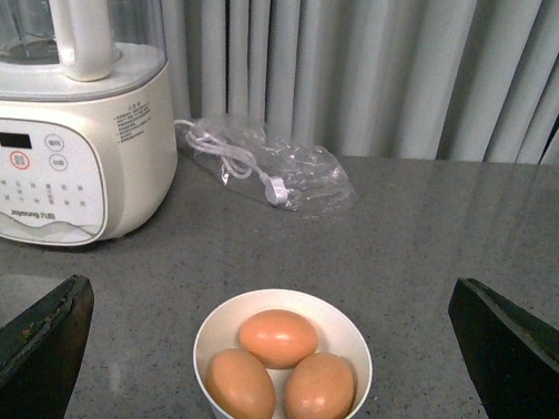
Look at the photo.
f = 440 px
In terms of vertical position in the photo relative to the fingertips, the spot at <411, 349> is further down.
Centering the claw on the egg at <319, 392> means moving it 50 millimeters to the right and 179 millimeters down.
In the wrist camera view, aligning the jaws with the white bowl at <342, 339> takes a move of 74 millimeters to the right and 184 millimeters down.
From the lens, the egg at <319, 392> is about 277 millimeters away.
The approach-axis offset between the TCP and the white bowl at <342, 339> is 147 millimeters.
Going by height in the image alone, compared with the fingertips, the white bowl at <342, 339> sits lower.
